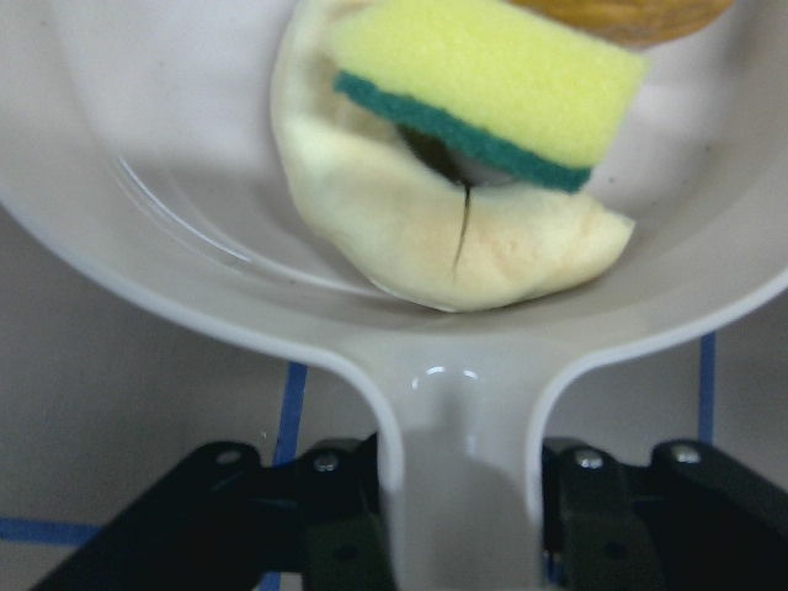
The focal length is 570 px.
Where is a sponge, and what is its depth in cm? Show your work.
Pixel: (493, 85)
Endpoints: (345, 21), (616, 132)
Span in pixels = sqrt((616 - 345)^2 + (132 - 21)^2) = 293 px
Real span ≈ 6.8 cm
Depth = focal length * real span / span in pixels = 570 * 6.8 / 293 = 13.2 cm
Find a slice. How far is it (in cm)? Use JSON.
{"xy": [456, 234], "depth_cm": 14.8}
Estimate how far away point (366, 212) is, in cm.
14.9
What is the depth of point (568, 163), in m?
0.132
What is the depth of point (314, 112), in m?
0.149
